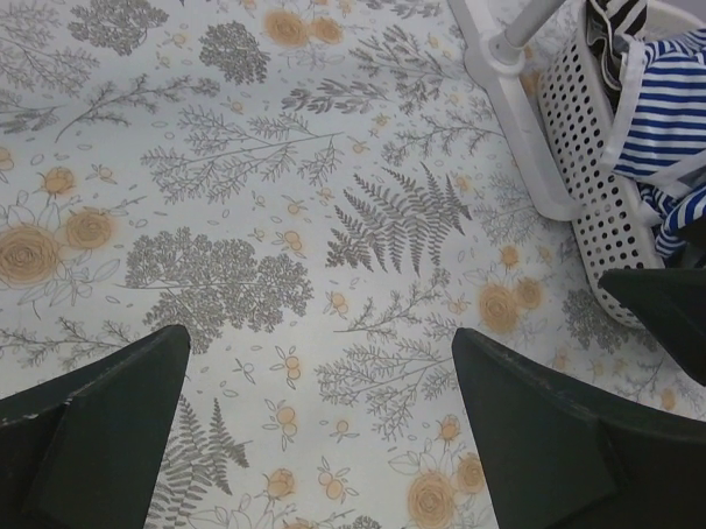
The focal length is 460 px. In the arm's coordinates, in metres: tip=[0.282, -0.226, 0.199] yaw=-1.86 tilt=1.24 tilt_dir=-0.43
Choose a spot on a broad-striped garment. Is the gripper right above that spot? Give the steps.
Broad-striped garment: pixel (655, 146)
Going straight down, the gripper lands at: (222, 391)
Offset right in the image ~ 0.305 m
Offset up in the image ~ 0.191 m
Image right, in the arm's axes = (cos(yaw), sin(yaw)) = (cos(-1.86), sin(-1.86)) = (-0.285, -0.958)
Image up, in the arm's axes = (-sin(yaw), cos(yaw)) = (0.958, -0.285)
Move = offset right * image right + offset up * image up = 0.305 * (-0.285, -0.958) + 0.191 * (0.958, -0.285) = (0.096, -0.347) m
Target = tip + move = (0.282, -0.226) + (0.096, -0.347) = (0.378, -0.573) m
Length of the move = sqrt(0.096**2 + (-0.347)**2) = 0.360 m
Lined up (within 0.02 m)? 0.360 >= 0.02, so no
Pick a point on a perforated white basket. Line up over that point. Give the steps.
Perforated white basket: pixel (614, 239)
Going straight down, the gripper lands at: (222, 391)
Offset right in the image ~ 0.324 m
Offset up in the image ~ 0.138 m
Image right, in the arm's axes = (cos(yaw), sin(yaw)) = (cos(-1.86), sin(-1.86)) = (-0.285, -0.958)
Image up, in the arm's axes = (-sin(yaw), cos(yaw)) = (0.958, -0.285)
Move = offset right * image right + offset up * image up = 0.324 * (-0.285, -0.958) + 0.138 * (0.958, -0.285) = (0.040, -0.350) m
Target = tip + move = (0.282, -0.226) + (0.040, -0.350) = (0.322, -0.576) m
Length of the move = sqrt(0.040**2 + (-0.350)**2) = 0.352 m
Lined up before moving (within 0.02 m)? 0.352 >= 0.02, so no
